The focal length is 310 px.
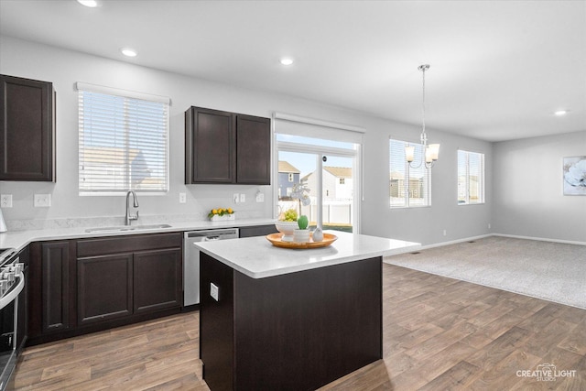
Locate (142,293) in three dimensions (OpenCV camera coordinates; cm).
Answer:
(-145, 94, 300)

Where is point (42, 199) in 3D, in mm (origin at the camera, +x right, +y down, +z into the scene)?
(-2419, 35, 3014)

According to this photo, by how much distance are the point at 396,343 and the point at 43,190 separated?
11.6ft

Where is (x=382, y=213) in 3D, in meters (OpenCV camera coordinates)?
(1.69, 0.35, 5.92)

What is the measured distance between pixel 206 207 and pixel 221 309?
226 cm

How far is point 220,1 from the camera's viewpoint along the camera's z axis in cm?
237

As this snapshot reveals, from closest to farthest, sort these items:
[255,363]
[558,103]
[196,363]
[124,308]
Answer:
[255,363]
[196,363]
[124,308]
[558,103]

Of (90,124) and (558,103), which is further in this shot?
(558,103)

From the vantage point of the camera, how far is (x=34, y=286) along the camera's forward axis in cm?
251

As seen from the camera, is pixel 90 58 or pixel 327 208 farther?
pixel 327 208

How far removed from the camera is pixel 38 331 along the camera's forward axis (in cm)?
255

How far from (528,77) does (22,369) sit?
580 centimetres

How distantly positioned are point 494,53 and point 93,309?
459 centimetres

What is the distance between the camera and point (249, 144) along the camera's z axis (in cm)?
390

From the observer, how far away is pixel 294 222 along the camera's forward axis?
213 centimetres

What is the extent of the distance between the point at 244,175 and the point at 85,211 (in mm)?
1733

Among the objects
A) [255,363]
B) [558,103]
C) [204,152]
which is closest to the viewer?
[255,363]

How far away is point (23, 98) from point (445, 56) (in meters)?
3.99

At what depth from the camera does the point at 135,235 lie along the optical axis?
2.94 m

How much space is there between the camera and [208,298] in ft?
6.75

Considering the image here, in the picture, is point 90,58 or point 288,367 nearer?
point 288,367

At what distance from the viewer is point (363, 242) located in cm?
231

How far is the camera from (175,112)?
12.2ft
